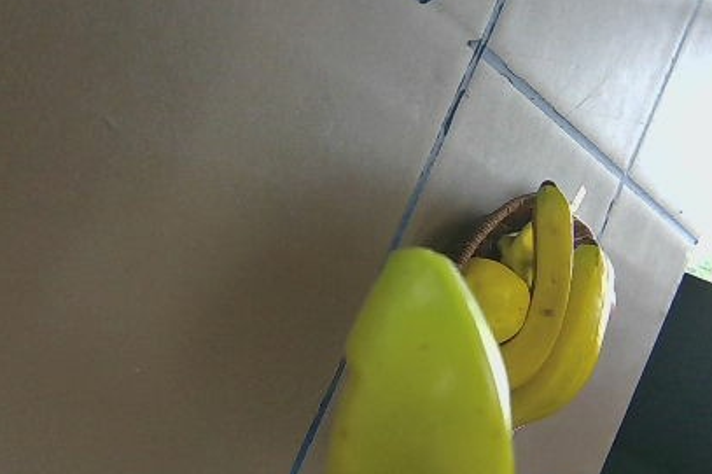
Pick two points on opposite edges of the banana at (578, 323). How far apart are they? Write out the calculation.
True size ≈ 15.5 cm
Opposite edges: (535, 421), (607, 260)
Apparent size = √((607 − 535)² + (421 − 260)²) = 176 px
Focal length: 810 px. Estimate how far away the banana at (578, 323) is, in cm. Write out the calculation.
Depth = focal length × true size ÷ apparent size = 810 × 15.5 ÷ 176 = 71.3 cm
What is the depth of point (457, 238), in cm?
70.4
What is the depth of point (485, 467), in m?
0.147
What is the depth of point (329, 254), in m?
0.577
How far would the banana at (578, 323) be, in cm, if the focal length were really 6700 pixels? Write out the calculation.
Depth = focal length × true size ÷ apparent size = 6700 × 15.5 ÷ 176 = 590.1 cm
